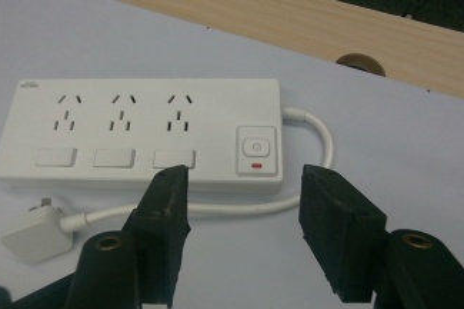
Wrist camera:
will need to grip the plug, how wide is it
3.9 cm
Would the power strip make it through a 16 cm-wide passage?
yes
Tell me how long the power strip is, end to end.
20.8 cm
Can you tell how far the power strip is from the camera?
23.0 cm
